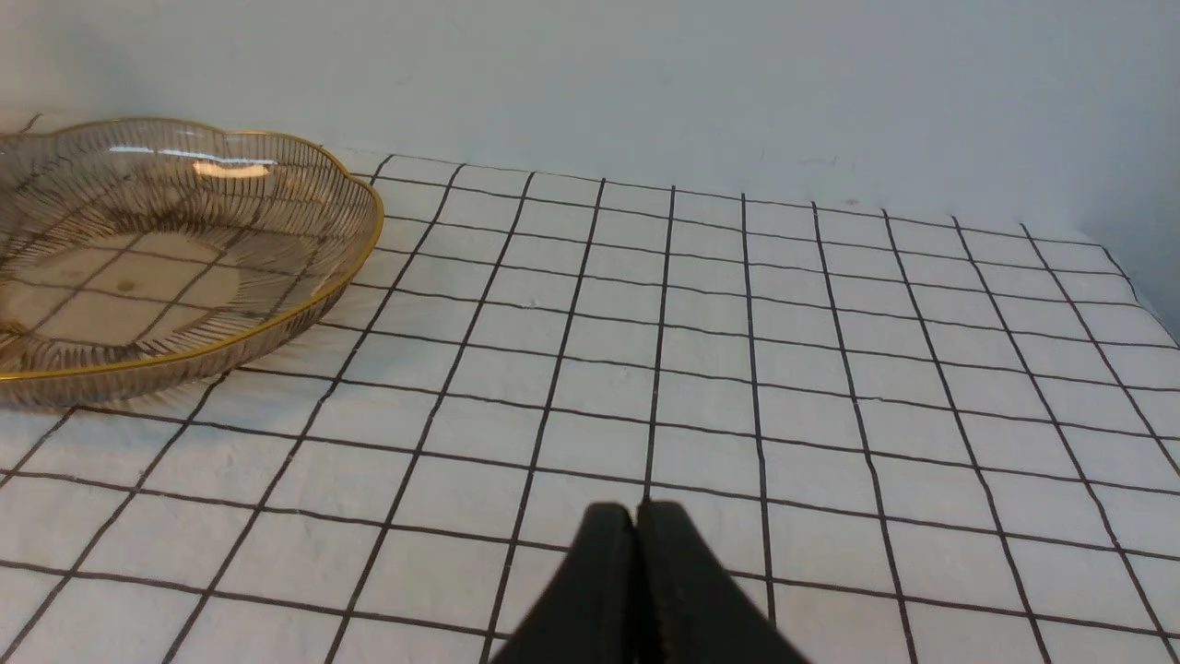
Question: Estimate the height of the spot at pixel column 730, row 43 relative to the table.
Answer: approx. 10.7 cm

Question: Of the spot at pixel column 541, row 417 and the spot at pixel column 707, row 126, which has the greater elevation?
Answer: the spot at pixel column 707, row 126

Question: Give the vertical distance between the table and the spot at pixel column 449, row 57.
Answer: approx. 7.5 cm

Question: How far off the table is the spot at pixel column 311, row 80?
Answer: approx. 4.8 cm

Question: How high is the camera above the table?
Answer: approx. 26.3 cm

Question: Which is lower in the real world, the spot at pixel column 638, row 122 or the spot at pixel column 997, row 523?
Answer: the spot at pixel column 997, row 523

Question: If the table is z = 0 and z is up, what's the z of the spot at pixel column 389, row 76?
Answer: approx. 5.8 cm

